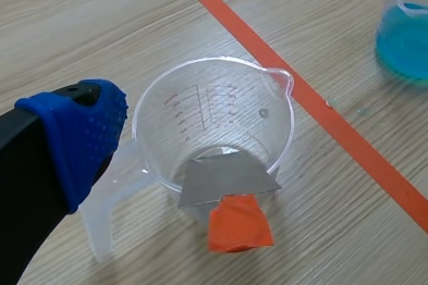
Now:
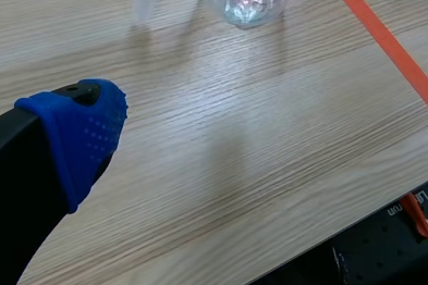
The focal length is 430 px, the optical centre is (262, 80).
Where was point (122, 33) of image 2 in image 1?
[82, 271]
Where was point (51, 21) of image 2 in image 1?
out of view
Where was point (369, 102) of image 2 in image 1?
out of view
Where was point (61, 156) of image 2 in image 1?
on the gripper
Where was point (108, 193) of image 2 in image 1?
out of view
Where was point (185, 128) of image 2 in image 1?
out of view
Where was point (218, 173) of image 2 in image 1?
out of view
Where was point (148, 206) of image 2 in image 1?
out of view
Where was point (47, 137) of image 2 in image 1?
on the gripper
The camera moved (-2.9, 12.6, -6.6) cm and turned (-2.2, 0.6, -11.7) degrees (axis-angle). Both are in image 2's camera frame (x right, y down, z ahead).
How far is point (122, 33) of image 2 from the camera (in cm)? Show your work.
Match in image 1: (82, 271)
Lens distortion: small
Without the rotation = (82, 271) rotated by (2.2, -0.6, 11.7) degrees = (46, 212)
Parallax in y = 212 − 33 = 179 px
Pixels from centre = 212 − 80 = 132 px
Depth = (focal length × move down − pixels from centre × move ahead) / parallax = (430 × 12.6 − 132 × (-6.6)) / 179 = (5418 − (-871.2)) / 179 = 6289.2 / 179 = 35.1 cm
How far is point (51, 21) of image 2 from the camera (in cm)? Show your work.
Match in image 1: out of view, so can't triangulate
Depth ≈ 34.0 cm
